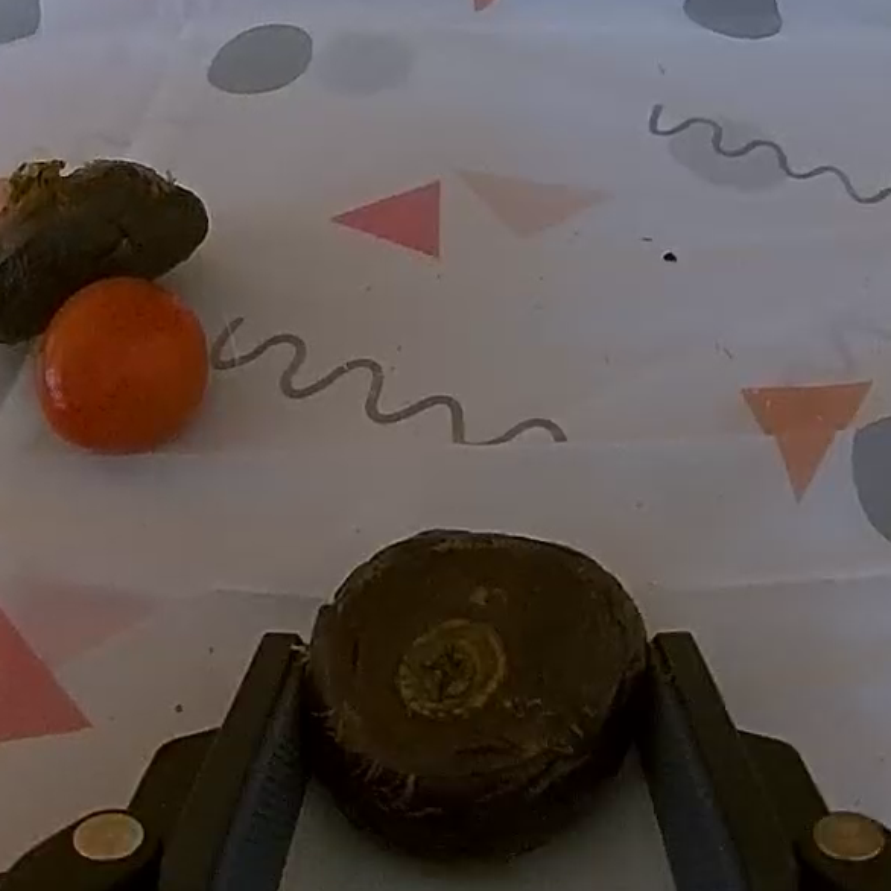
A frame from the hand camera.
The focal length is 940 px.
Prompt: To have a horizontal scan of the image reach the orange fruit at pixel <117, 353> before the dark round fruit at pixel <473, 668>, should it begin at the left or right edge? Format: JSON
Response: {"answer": "left"}

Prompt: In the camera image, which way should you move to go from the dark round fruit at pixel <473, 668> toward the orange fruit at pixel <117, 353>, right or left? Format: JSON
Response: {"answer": "left"}

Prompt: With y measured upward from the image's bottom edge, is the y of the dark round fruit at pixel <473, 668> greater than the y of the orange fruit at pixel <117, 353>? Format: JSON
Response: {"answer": "no"}

